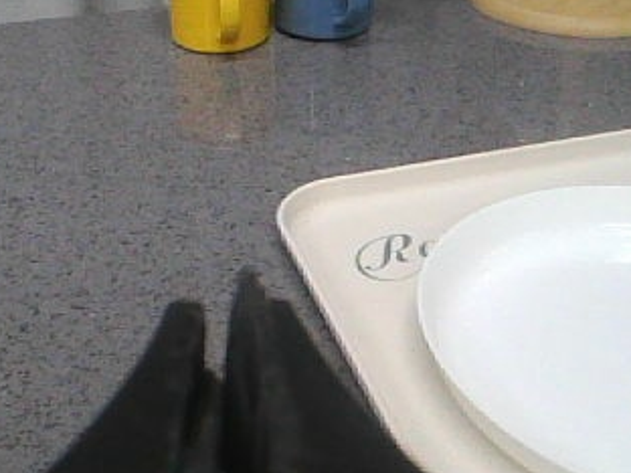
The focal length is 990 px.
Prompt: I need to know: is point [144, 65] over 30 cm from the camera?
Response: yes

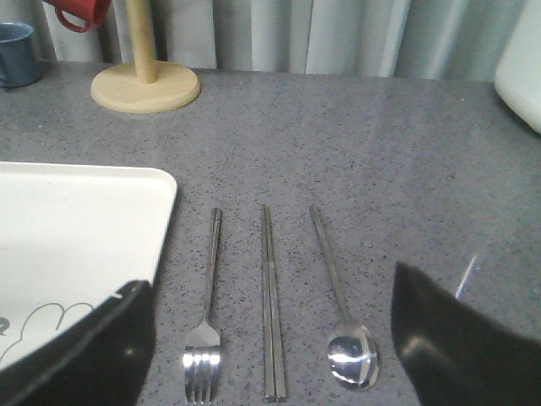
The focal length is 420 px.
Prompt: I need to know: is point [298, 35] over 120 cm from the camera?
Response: no

